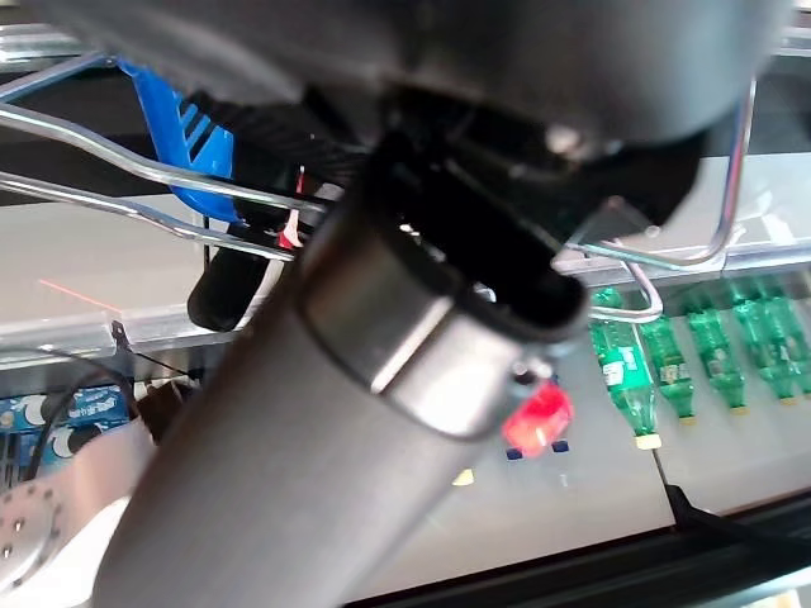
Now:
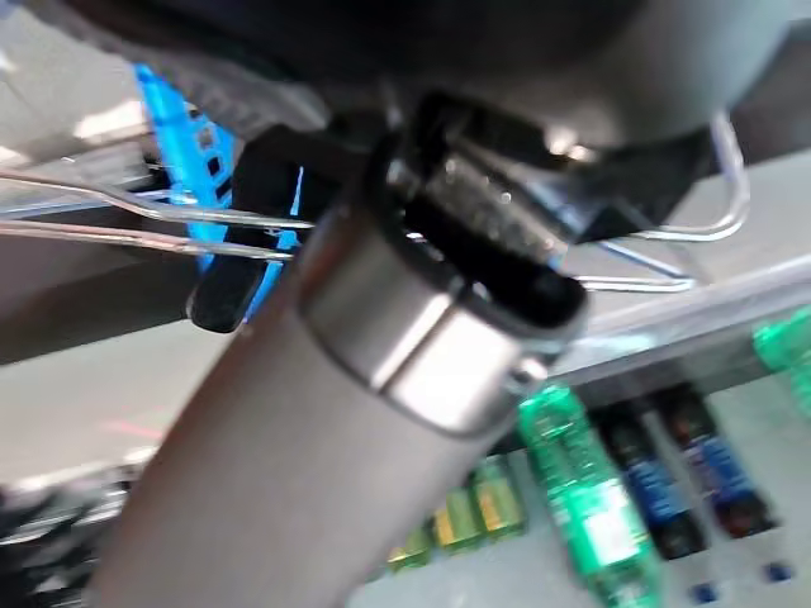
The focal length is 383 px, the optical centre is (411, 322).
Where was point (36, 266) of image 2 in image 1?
[0, 138]
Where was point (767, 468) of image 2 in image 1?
[573, 392]
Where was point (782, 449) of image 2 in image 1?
[587, 382]
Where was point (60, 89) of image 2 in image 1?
out of view
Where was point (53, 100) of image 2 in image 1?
out of view
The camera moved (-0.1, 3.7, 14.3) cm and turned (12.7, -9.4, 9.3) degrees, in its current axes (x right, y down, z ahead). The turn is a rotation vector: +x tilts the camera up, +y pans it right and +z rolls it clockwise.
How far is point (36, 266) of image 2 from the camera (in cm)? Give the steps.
Same point in image 1: (0, 138)
Lens distortion: too large to triangulate
Estimated depth ~ 54.1 cm
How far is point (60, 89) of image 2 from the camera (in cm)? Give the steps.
Same point in image 1: out of view, so can't triangulate
Estimated depth ~ 45.9 cm
